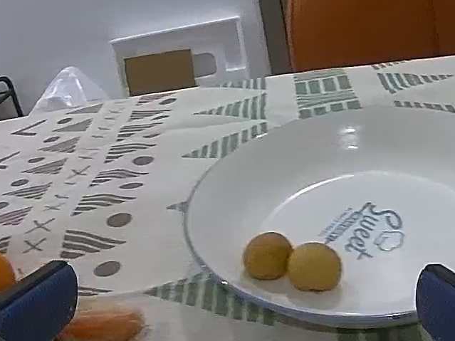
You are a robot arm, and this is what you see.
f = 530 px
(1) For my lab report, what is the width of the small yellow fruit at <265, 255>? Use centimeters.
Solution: Approximately 2.4 centimeters.
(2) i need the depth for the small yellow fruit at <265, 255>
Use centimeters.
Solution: The depth is 27.6 centimeters.
